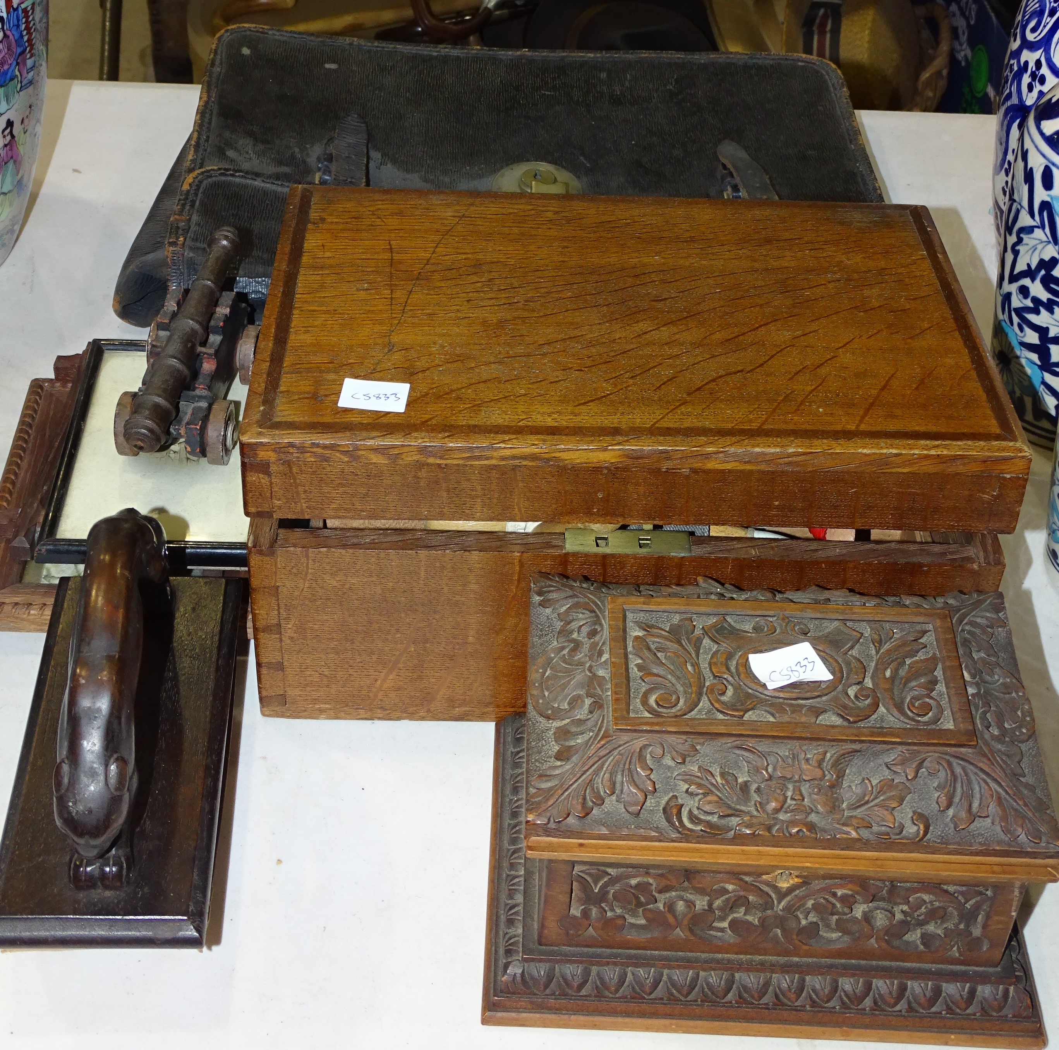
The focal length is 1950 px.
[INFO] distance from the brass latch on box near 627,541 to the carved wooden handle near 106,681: 257 mm
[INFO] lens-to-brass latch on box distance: 953 mm
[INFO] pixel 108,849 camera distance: 904 mm
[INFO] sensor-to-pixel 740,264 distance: 1020 mm
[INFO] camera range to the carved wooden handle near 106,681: 876 mm
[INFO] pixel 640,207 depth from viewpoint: 1065 mm
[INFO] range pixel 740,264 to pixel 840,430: 139 mm
